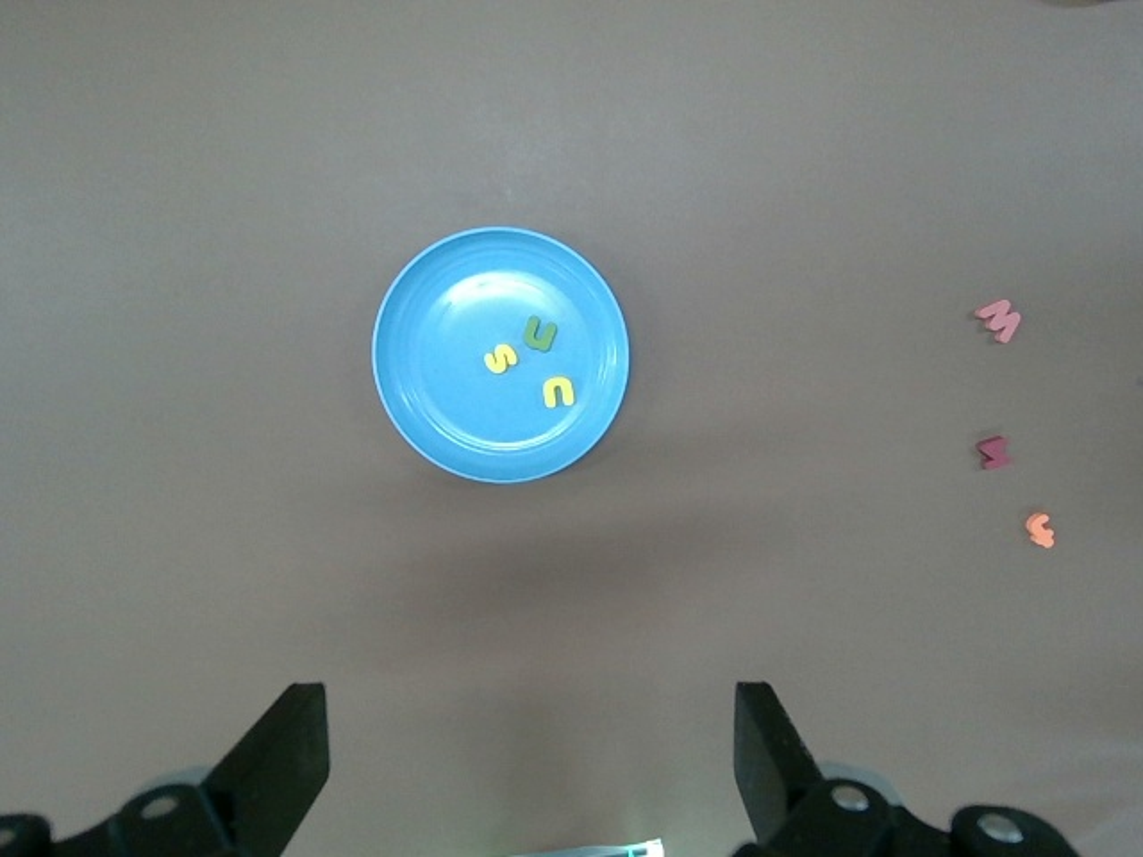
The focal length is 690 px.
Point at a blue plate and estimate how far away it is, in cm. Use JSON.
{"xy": [502, 331], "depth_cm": 54.7}
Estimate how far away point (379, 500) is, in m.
0.576
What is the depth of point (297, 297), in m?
0.542
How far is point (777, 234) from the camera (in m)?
0.542
